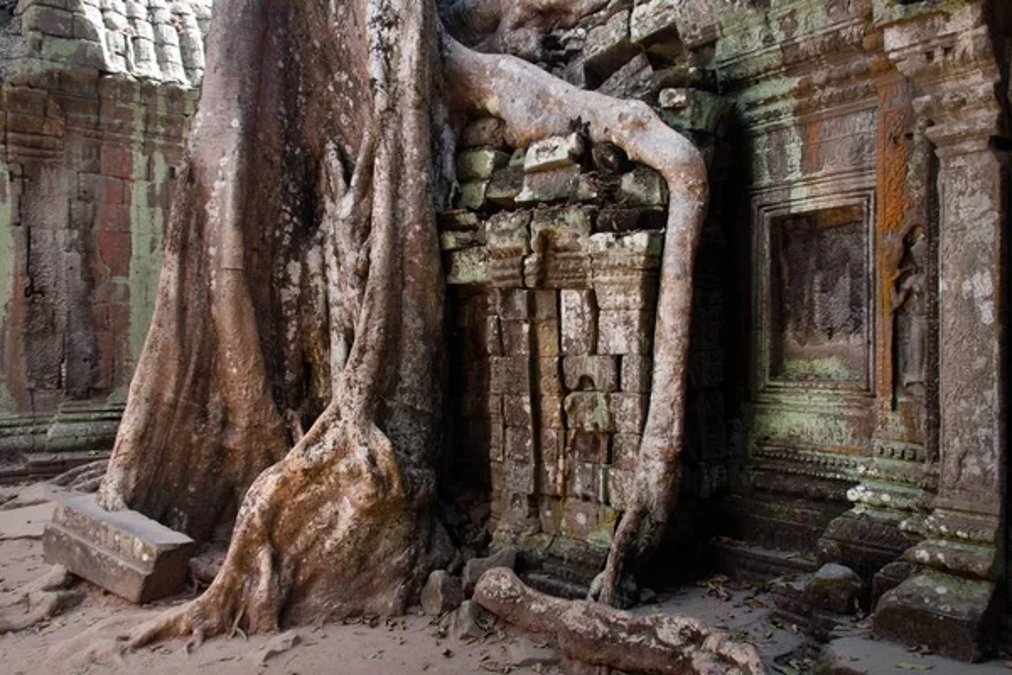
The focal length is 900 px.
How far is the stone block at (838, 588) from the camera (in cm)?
417.2
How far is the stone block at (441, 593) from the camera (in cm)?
501.6
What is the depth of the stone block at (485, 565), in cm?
510.5
